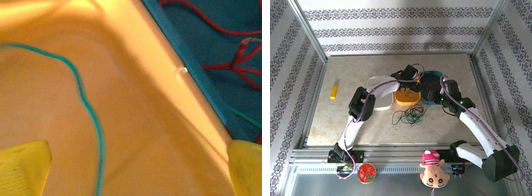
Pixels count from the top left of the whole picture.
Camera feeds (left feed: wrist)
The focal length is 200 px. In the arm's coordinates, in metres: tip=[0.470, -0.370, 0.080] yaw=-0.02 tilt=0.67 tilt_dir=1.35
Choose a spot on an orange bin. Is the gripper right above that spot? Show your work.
Orange bin: at (33, 108)
Spot straight below the gripper: (126, 140)
Gap right in the picture ≈ -0.066 m
Gap up in the picture ≈ 0.022 m
Picture right, in the arm's axes = (cos(yaw), sin(yaw)) = (cos(-0.02), sin(-0.02)) = (1.000, -0.020)
Picture up, in the arm's axes = (-sin(yaw), cos(yaw)) = (0.020, 1.000)
Move = gap right × picture right + gap up × picture up = -0.066 × (1.000, -0.020) + 0.022 × (0.020, 1.000) = (-0.066, 0.023) m
Target = tip + move = (0.470, -0.370) + (-0.066, 0.023) = (0.404, -0.347) m
Length of the move = √((-0.066)² + 0.023²) = 0.070 m
Lined up (within 0.02 m)? 0.070 ≥ 0.02, so no
